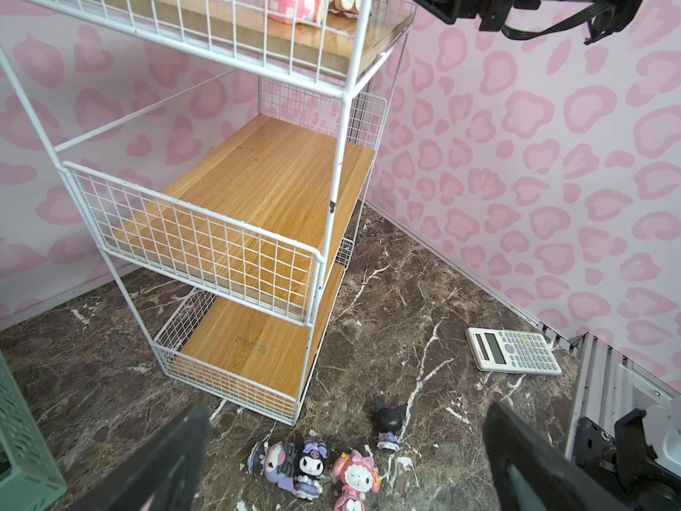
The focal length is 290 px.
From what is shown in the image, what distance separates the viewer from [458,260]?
780 mm

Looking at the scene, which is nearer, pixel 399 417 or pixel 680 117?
pixel 399 417

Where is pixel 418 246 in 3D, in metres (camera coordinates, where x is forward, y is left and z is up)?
(0.712, -0.194, 0.021)

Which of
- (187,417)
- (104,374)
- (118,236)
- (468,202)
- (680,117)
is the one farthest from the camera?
(468,202)

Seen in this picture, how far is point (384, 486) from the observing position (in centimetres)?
37.7

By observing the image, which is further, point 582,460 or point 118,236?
point 582,460

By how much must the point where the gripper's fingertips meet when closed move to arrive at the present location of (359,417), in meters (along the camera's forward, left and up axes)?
(0.332, -0.027, -0.177)

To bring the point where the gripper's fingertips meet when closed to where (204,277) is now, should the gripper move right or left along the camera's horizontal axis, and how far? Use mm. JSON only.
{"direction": "left", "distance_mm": 117}

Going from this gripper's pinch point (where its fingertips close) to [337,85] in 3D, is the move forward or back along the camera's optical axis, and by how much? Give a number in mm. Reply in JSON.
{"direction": "forward", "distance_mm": 26}

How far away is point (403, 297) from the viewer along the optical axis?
59.6 centimetres

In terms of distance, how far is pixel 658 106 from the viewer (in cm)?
44.4

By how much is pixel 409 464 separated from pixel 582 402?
36.1cm

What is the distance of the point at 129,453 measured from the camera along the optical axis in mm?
350

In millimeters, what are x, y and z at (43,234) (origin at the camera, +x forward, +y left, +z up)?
(422, 433, 29)

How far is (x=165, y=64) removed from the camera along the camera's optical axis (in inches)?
16.67

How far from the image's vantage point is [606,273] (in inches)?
22.53

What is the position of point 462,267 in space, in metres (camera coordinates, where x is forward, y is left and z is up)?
(0.780, -0.333, -0.031)

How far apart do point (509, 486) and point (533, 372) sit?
556 millimetres

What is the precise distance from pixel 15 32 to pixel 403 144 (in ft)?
2.231

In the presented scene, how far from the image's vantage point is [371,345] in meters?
0.509

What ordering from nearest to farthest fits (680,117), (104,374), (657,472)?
(657,472) → (104,374) → (680,117)

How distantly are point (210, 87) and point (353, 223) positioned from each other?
39.6 centimetres

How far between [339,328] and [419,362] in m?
0.152

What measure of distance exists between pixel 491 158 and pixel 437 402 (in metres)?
0.490

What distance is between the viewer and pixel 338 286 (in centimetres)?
56.9

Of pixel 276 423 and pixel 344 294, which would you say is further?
pixel 344 294

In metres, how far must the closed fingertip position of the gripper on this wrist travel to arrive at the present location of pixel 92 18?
0.193
